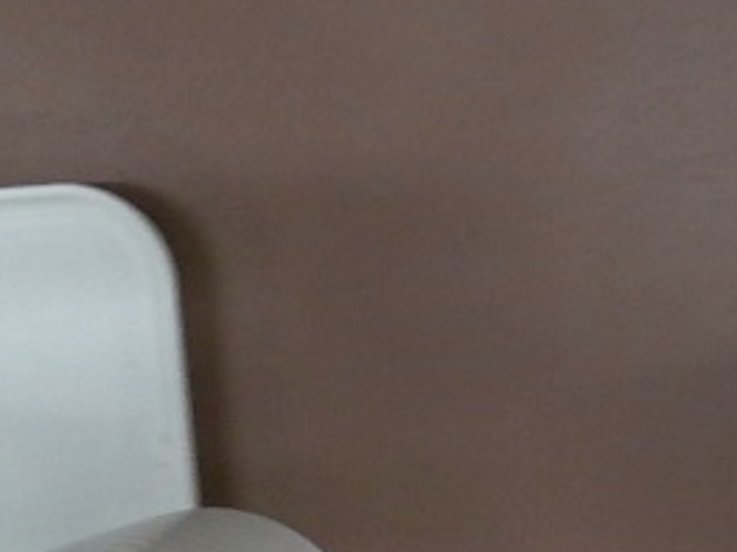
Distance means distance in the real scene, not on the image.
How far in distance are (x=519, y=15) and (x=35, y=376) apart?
19.0 centimetres

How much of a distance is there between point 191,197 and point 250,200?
1.9cm

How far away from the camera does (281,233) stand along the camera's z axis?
0.343m

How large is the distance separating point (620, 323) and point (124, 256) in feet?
0.511

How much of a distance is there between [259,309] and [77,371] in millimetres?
62

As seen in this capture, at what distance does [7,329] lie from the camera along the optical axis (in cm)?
35.4

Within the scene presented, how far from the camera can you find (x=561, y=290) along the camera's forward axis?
0.332 metres

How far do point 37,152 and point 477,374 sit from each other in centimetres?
15.5

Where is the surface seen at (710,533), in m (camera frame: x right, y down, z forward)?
(0.108, 0.081, 0.332)

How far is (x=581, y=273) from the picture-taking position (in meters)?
0.331

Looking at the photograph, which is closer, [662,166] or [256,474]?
[662,166]

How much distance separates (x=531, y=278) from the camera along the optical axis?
0.333 metres

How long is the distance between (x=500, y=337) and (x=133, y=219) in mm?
119

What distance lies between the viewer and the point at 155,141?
1.133 ft

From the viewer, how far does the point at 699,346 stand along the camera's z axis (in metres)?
0.328

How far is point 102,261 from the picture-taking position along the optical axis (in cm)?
34.7

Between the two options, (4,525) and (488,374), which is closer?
(488,374)

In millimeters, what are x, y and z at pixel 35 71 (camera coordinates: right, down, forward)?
(-104, -63, 349)

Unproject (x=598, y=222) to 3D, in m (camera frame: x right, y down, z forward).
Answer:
(0.070, -0.016, 0.329)

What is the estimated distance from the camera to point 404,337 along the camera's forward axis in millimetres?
340
